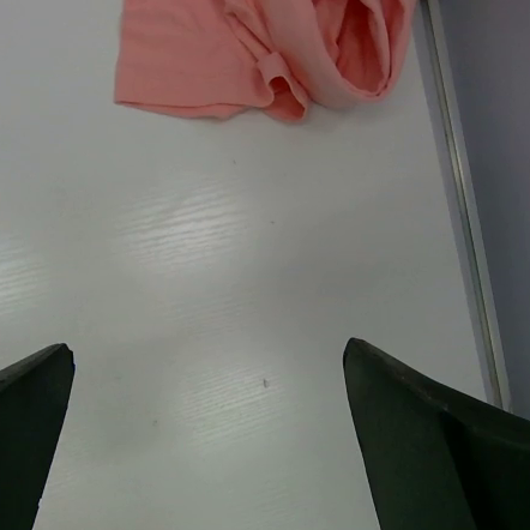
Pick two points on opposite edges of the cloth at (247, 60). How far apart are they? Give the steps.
Real span ≈ 19.8 cm
Opposite edges: (119, 60), (403, 60)
Span in pixels = 403 − 119 = 284 px
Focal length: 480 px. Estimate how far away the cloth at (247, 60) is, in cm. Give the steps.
Depth = focal length × real span ÷ span in pixels = 480 × 19.8 ÷ 284 = 33.5 cm
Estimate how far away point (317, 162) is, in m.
0.378
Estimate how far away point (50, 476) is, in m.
0.346
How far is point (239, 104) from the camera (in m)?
0.350
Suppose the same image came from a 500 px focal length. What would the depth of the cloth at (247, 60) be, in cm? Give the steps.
Depth = focal length × real span ÷ span in pixels = 500 × 19.8 ÷ 284 = 34.9 cm
